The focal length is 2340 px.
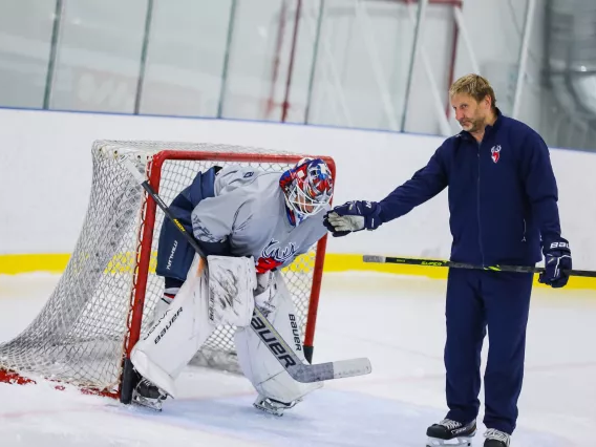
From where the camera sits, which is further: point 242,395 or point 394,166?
point 394,166

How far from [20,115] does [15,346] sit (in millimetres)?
3209

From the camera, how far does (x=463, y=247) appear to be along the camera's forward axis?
6938 mm

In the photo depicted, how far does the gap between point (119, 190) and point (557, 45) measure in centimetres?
1283

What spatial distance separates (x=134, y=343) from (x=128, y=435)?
0.68 m

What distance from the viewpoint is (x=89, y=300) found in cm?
779

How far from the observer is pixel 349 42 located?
19.8 metres

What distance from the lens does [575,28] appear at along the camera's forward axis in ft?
65.3

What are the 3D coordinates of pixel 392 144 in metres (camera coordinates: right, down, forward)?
(0.57, -0.47, 14.03)

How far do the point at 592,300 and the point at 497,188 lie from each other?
731 cm

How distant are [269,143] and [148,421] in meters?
6.22

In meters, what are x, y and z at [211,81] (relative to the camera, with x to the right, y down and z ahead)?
(-0.72, -1.18, 19.40)

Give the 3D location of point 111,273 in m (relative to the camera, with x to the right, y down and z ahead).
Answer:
(-0.62, 0.17, 7.85)

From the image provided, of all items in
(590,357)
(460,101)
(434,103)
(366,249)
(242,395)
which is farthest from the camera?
(434,103)

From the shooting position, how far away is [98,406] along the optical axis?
23.3 ft

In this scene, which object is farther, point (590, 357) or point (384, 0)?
point (384, 0)

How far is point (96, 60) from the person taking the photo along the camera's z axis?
1773 cm

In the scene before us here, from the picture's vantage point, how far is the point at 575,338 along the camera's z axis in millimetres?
11617

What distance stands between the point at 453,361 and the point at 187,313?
32.1 inches

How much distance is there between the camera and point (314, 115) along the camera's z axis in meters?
19.4

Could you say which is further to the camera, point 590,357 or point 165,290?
point 590,357

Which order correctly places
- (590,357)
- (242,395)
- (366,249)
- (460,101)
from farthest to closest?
1. (366,249)
2. (590,357)
3. (242,395)
4. (460,101)

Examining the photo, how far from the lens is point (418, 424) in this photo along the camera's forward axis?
7.74 meters
